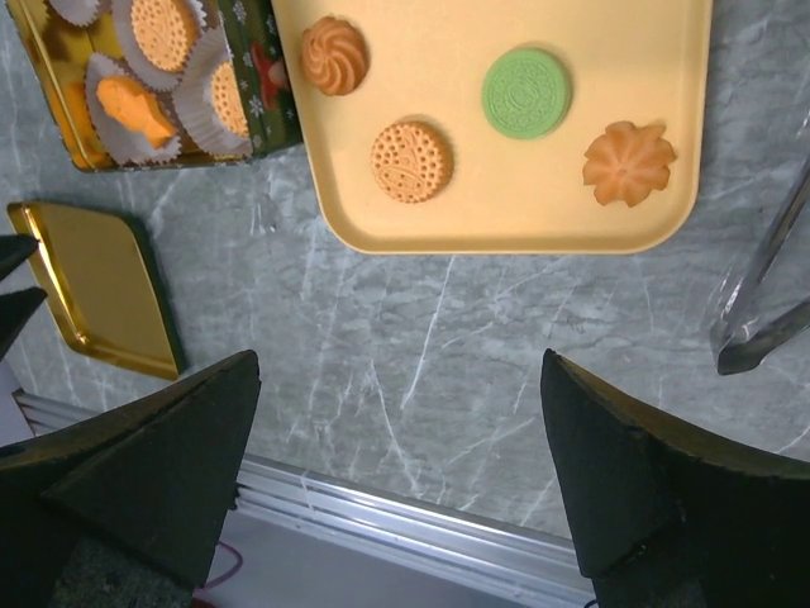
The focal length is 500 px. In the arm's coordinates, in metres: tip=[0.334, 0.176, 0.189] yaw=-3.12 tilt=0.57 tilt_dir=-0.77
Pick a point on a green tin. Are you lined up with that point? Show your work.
Green tin: pixel (262, 70)
Going straight down, the gripper lands at: (530, 206)
Error right in the image ≈ -0.150 m
Error up in the image ≈ 0.072 m
Image right, in the arm's axes = (cos(yaw), sin(yaw)) = (cos(-3.12), sin(-3.12)) = (-1.000, -0.022)
Image up, in the arm's axes = (-sin(yaw), cos(yaw)) = (0.022, -1.000)
Move = error right × image right + error up × image up = -0.150 × (-1.000, -0.022) + 0.072 × (0.022, -1.000) = (0.152, -0.069) m
Goal = tip + move = (0.334, 0.176) + (0.152, -0.069) = (0.486, 0.107) m
Distance to move = √(0.152² + (-0.069)²) = 0.167 m
Lined up (within 0.02 m)? 0.167 ≥ 0.02, so no
